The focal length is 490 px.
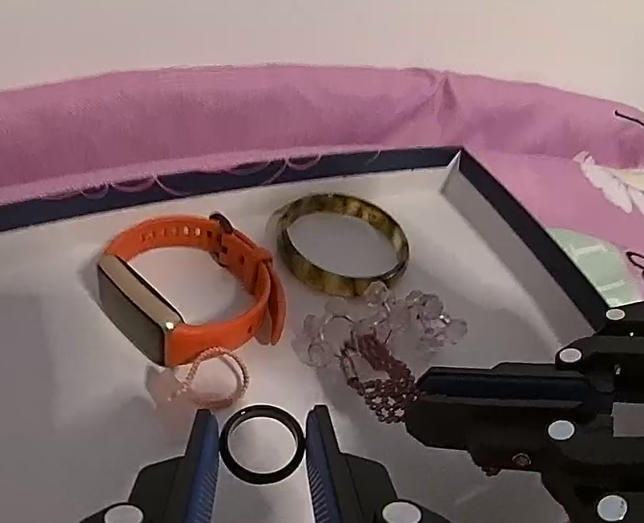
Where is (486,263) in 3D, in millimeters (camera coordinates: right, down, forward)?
(85, 0, 245)

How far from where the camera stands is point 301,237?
226 mm

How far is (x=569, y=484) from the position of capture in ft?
0.321

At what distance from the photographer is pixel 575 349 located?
0.438 feet

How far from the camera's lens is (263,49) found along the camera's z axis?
0.892 feet

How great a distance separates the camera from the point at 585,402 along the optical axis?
0.116m

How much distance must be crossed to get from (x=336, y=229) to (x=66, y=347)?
134 millimetres

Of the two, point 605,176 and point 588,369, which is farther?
point 605,176

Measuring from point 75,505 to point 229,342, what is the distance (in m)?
0.075

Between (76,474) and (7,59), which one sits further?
(7,59)

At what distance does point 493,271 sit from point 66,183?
20.7 centimetres

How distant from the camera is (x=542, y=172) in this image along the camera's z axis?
32.0 centimetres

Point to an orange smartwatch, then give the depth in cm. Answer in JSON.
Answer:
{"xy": [189, 287], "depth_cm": 19.1}

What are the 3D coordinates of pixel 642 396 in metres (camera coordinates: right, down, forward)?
(0.101, 0.039, 0.125)

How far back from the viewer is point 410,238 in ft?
0.800

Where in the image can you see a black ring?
(262,442)

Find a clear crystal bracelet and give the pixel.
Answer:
(381, 327)

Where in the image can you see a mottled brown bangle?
[341,247]

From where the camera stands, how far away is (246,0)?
247mm

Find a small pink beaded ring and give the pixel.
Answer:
(209, 380)

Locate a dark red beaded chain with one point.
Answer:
(381,386)

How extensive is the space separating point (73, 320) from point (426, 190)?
7.71 inches

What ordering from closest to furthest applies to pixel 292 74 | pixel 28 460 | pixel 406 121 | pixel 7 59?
pixel 28 460 → pixel 7 59 → pixel 292 74 → pixel 406 121
